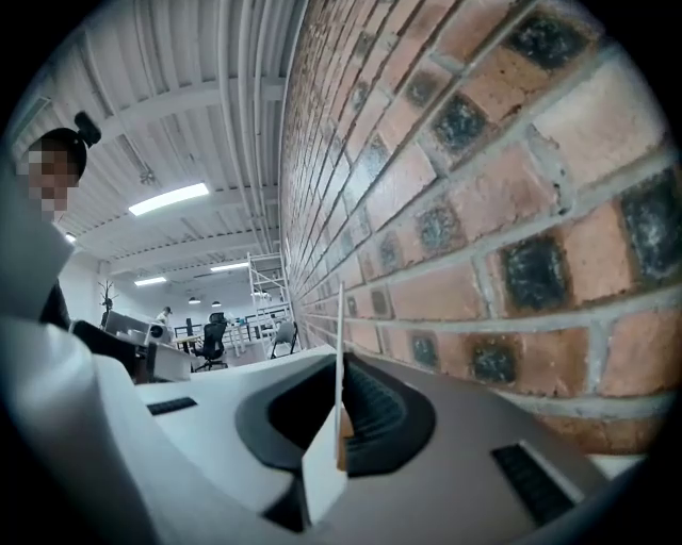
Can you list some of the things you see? Brick wall, office chair, folding chair, ceiling lights, a person
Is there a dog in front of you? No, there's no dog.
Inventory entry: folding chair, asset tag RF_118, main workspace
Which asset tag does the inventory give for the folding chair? The folding chair's asset tag is RF_118.
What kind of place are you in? You are in a bright indoor workspace that looks like an office or workshop.
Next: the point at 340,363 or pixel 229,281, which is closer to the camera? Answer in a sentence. Between the point at 340,363 and pixel 229,281, the one closer to the camera is the point at 340,363.
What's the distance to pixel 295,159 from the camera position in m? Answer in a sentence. The distance between the camera and pixel 295,159 comes out to 0.663 m.
